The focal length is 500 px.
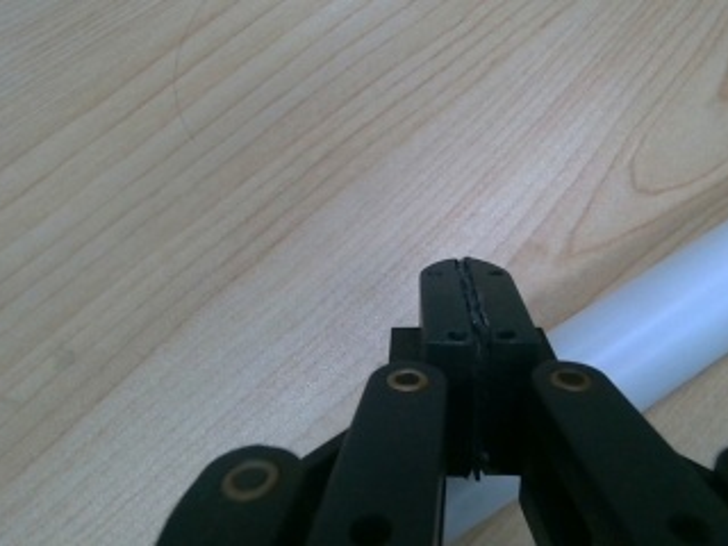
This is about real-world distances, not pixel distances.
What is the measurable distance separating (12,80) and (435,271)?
15.3 cm

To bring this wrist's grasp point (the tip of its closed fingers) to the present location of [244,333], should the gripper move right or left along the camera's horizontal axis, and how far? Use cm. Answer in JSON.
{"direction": "left", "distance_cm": 5.1}

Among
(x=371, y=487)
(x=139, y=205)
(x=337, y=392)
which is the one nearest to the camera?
(x=371, y=487)

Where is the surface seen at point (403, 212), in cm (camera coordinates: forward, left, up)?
(13.8, -1.1, 1.7)

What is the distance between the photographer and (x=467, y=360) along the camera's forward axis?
0.077 m

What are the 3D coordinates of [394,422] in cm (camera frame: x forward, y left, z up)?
(6.4, -0.4, -1.9)

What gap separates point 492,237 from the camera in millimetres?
133

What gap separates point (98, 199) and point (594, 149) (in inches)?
5.68

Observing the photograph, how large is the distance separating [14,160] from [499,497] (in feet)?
0.533

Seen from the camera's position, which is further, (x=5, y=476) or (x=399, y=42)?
(x=399, y=42)

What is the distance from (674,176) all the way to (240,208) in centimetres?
12.4

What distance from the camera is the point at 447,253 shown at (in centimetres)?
13.3

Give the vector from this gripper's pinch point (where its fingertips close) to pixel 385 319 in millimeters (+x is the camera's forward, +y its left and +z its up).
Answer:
(17, 14, -5)

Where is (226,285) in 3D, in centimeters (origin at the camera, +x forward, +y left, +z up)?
(13.7, 3.7, -0.3)

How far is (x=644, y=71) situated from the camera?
0.474 ft

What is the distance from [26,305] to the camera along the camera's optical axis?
141mm

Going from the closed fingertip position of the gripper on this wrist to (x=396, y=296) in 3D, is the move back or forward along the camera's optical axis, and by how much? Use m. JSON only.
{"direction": "forward", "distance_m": 0.019}

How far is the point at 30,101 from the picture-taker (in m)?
0.162

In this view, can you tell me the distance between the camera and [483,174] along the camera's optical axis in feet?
0.457

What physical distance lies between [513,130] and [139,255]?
0.112m

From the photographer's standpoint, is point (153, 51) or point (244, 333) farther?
point (153, 51)

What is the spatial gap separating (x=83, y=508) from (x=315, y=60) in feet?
0.450

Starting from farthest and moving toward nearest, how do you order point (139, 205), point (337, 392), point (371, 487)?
point (139, 205)
point (337, 392)
point (371, 487)

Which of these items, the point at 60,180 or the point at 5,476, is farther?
the point at 60,180

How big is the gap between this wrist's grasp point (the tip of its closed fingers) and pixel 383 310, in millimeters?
24

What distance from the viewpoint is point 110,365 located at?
13.4cm

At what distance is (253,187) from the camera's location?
0.145 m
